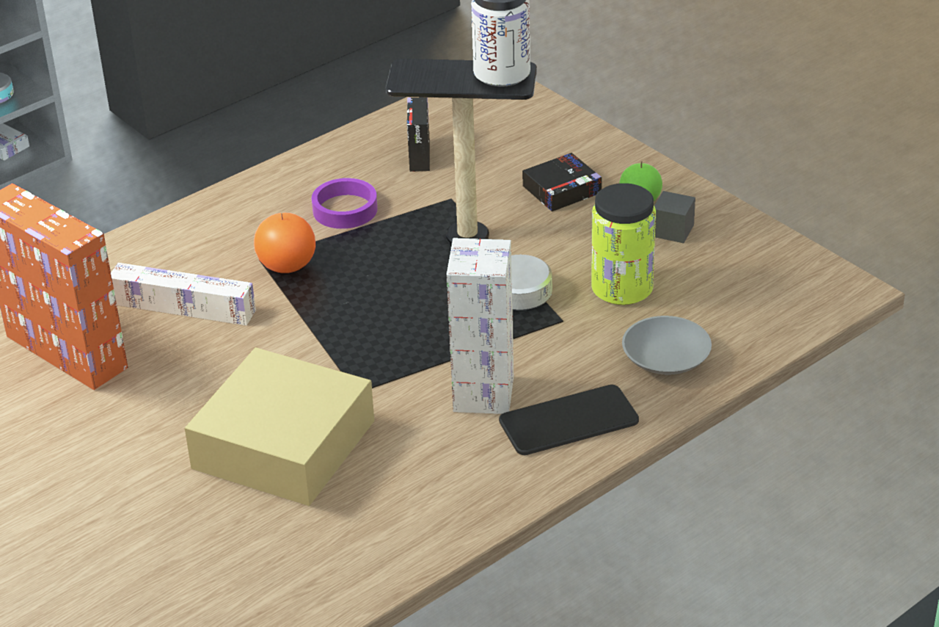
closest to lens, the block near <674, 216> or the box near <280, 426>	The box
camera depth of the phone near <568, 419>	2.31 m
pixel <188, 432> distance from viewpoint	2.24 m
farther object (pixel <265, 403> | pixel <466, 48>)	Pixel <466, 48>
straight-line distance the block near <674, 216> to the phone near <568, 419>	0.41 m
